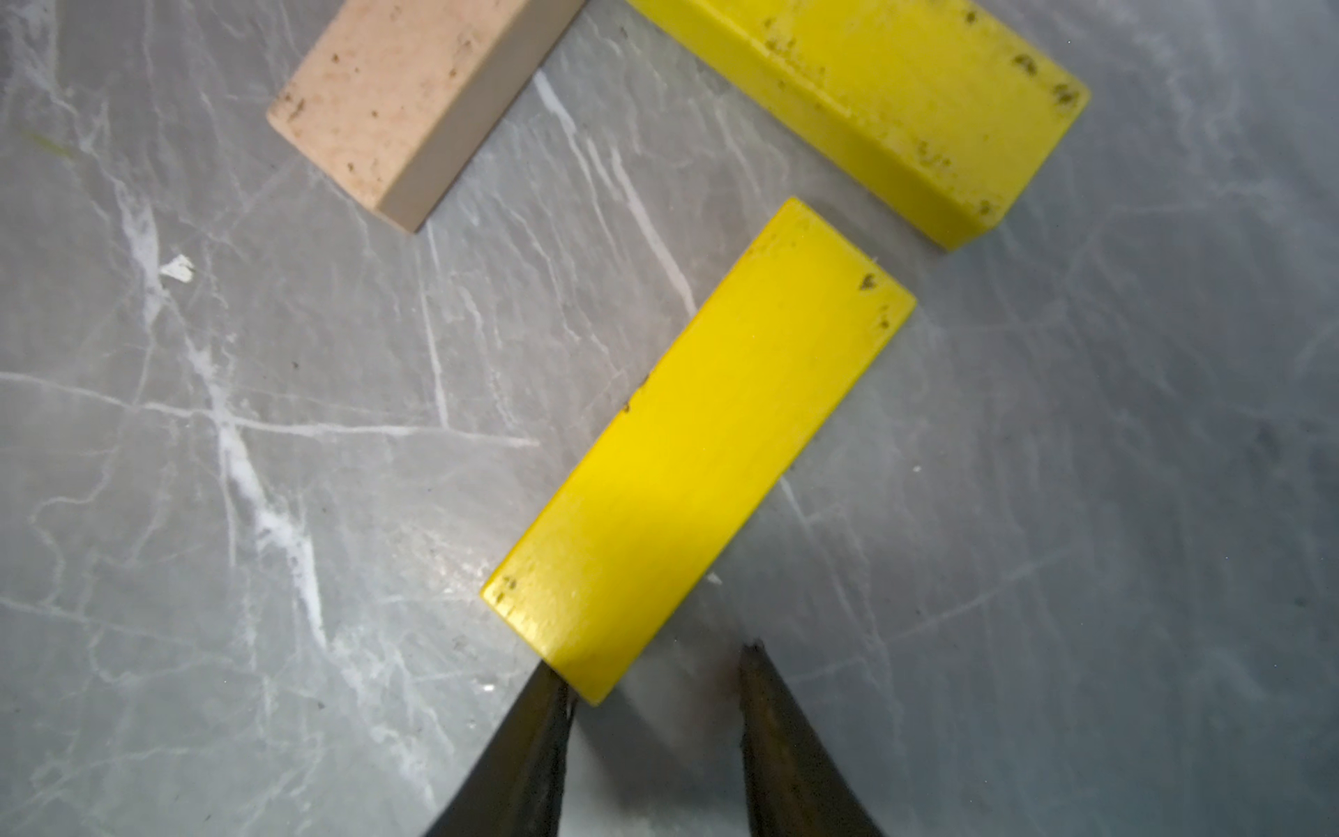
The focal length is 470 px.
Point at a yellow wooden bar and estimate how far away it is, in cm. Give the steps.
Location: (806, 309)
Edge pixels: (536, 651), (855, 247)
Size in pixels = sqrt((855 - 536)^2 + (651 - 247)^2) = 515 px
Actual size ≈ 9.1 cm
Depth = focal length * actual size / size in pixels = 470 * 9.1 / 515 = 8.3 cm
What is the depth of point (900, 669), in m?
0.098
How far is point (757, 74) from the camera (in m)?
0.093
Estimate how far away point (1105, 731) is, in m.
0.096
